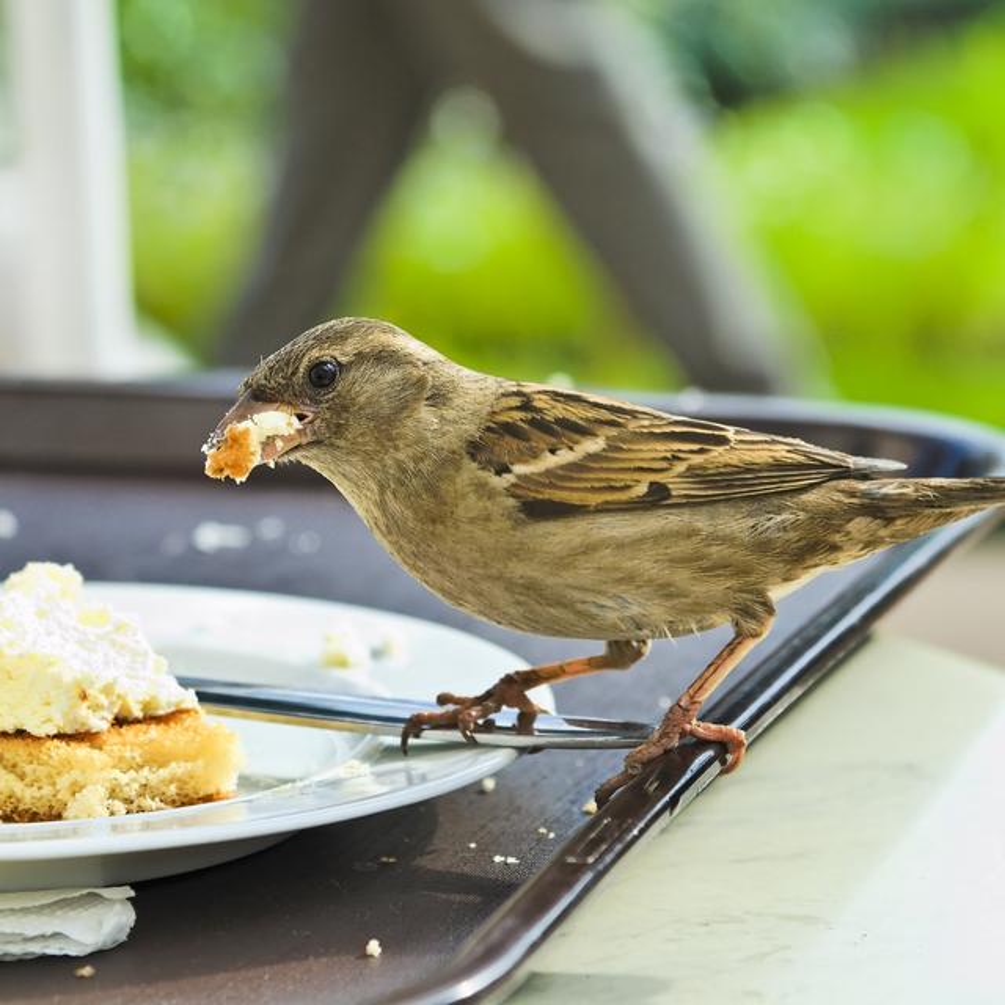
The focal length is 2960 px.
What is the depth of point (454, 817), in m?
0.520
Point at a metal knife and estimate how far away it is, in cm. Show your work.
Pixel: (396, 715)
Endpoints: (179, 682), (641, 738)
Size in pixels = √((641 - 179)² + (738 - 682)²) = 465 px
True size ≈ 8.3 cm
Distance = focal length · true size / size in pixels = 2960 · 8.3 / 465 = 52.8 cm
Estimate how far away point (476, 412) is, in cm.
55.0
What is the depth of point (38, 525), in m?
0.722
